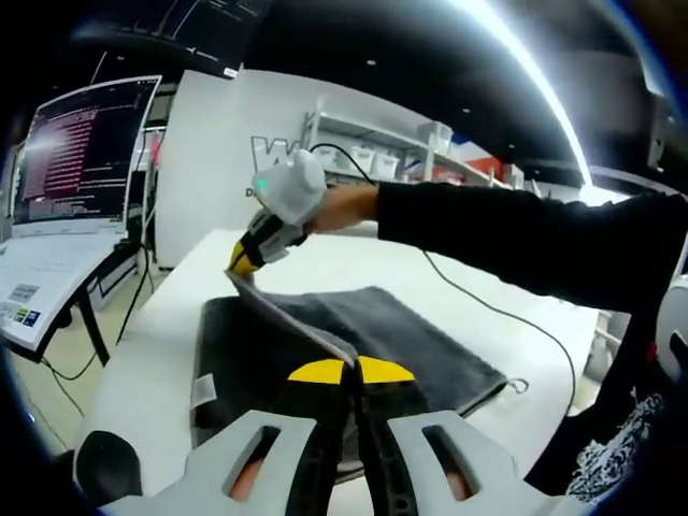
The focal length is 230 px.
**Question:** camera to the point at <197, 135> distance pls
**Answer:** Around 189 cm.

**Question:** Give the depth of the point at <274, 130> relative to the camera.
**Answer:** Around 231 cm.

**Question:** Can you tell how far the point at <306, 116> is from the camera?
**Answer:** Around 241 cm.

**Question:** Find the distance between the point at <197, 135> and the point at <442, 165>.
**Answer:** Around 343 cm.

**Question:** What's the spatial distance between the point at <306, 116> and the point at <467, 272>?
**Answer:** Around 259 cm.

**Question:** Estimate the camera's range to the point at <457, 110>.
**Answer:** Around 263 cm.

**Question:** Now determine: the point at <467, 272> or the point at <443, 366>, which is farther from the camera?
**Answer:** The point at <467, 272>.

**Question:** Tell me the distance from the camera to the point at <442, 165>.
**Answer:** Around 316 cm.

